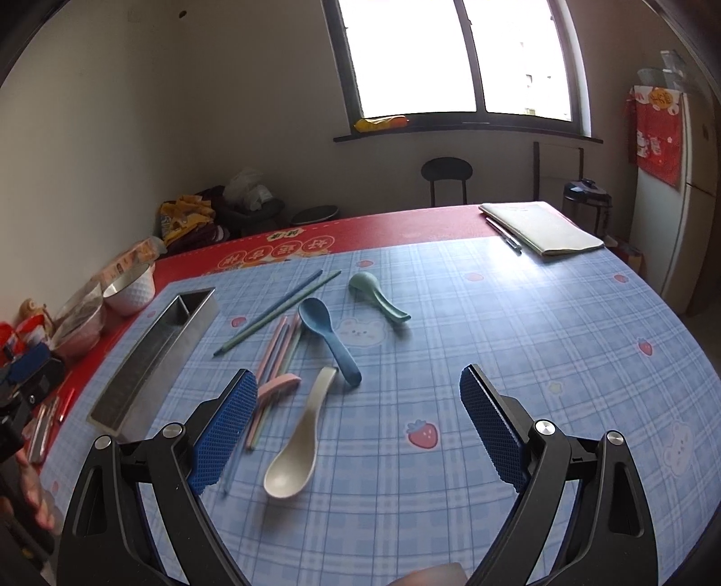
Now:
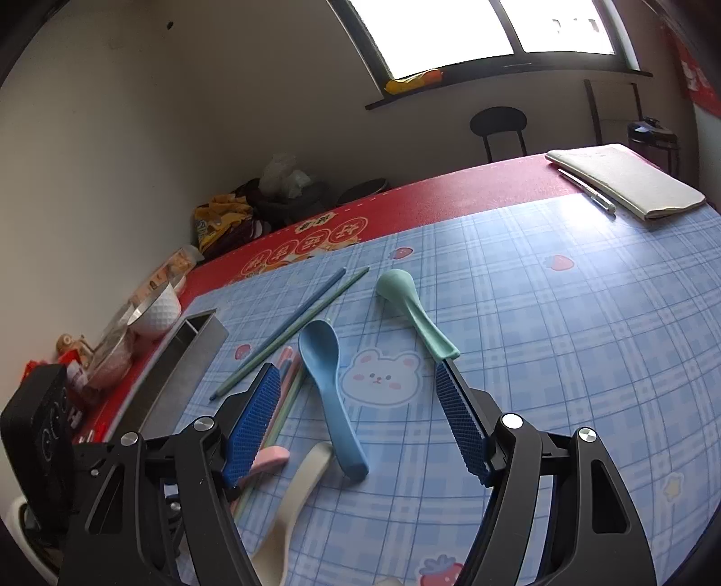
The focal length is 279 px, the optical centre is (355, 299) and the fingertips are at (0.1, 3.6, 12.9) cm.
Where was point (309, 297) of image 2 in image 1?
[294, 287]
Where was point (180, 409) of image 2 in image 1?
[181, 365]
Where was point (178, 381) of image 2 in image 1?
[183, 339]
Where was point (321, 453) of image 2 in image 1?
[330, 369]
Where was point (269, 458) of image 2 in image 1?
[288, 379]
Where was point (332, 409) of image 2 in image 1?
[334, 343]
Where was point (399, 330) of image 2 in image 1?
[369, 308]
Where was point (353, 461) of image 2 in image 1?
[353, 370]
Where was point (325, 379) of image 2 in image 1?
[324, 330]
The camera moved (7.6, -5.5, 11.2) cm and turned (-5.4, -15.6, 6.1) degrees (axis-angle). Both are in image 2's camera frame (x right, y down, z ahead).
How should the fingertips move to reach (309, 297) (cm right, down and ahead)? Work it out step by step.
Match in image 1: (294, 287)
Lens distortion: small
Without the rotation = (294, 287) rotated by (5.4, 15.6, -6.1) degrees = (368, 263)
Shift in x = 368 - 309 = 59 px
Pixels from centre = 368 - 355 = 13 px
Depth = (focal length * move right - pixels from centre * move ahead) / shift = (279 * 7.6 - 13 * 11.2) / 59 = (2120.4 - 145.6) / 59 = 1974.8 / 59 = 33.5 cm
Right of the camera = (x - centre x) * depth / focal length = (309 - 355) * 33.5 / 279 = -5.5 cm
Down from the camera = (y - centre y) * depth / focal length = (297 - 299) * 33.5 / 279 = -0.2 cm
From the fingertips = (right, down, depth) - fingertips = (-5.5, -0.2, 33.5) - (0.1, 3.6, 12.9) = (-5.6, -3.8, 20.6) cm
Between the fingers? no
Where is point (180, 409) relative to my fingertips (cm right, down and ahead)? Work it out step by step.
Match in image 1: (181, 365)
Lens distortion: too large to triangulate
Estimated depth ~ 26.5 cm
Right of the camera ~ -20.9 cm
Down from the camera ~ 13.2 cm
From the fingertips = (right, down, depth) - fingertips = (-20.9, 13.2, 26.5) - (0.1, 3.6, 12.9) = (-21.0, 9.6, 13.6) cm
Between the fingers? no
